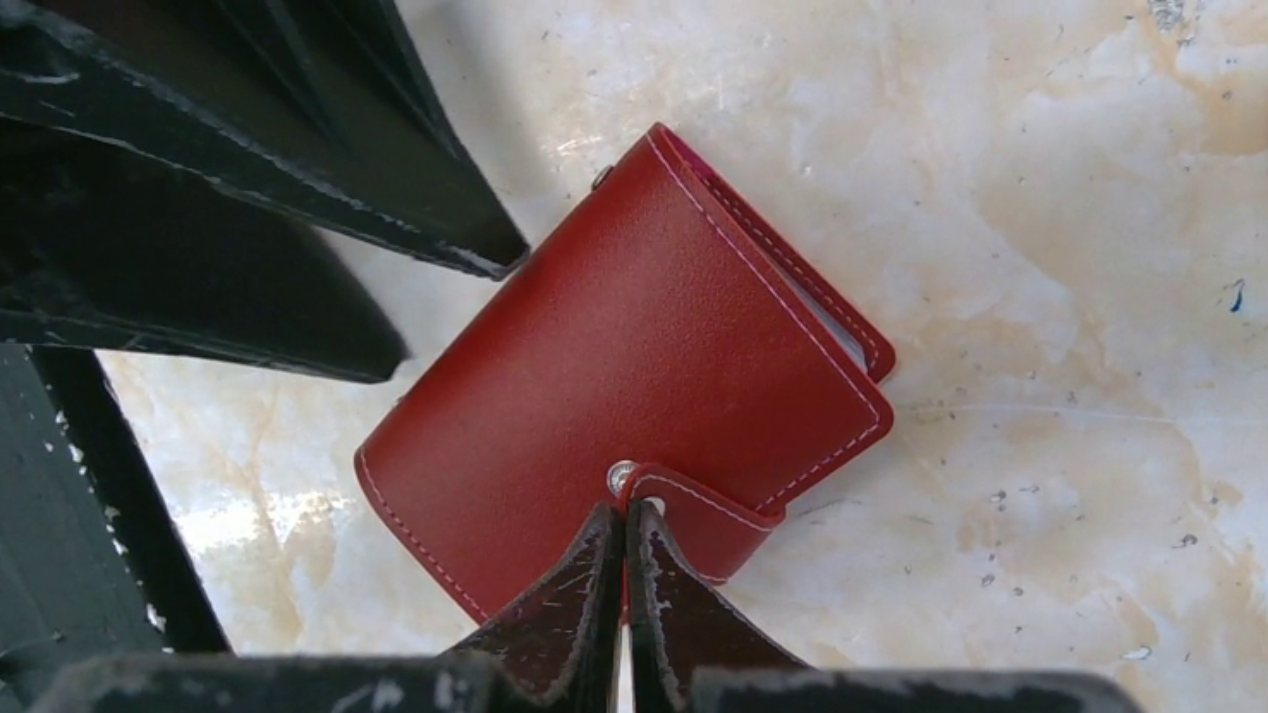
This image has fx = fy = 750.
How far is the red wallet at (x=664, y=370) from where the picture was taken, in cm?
14.8 centimeters
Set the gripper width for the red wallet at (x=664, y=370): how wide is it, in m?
0.076 meters
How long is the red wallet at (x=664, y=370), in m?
0.108 meters
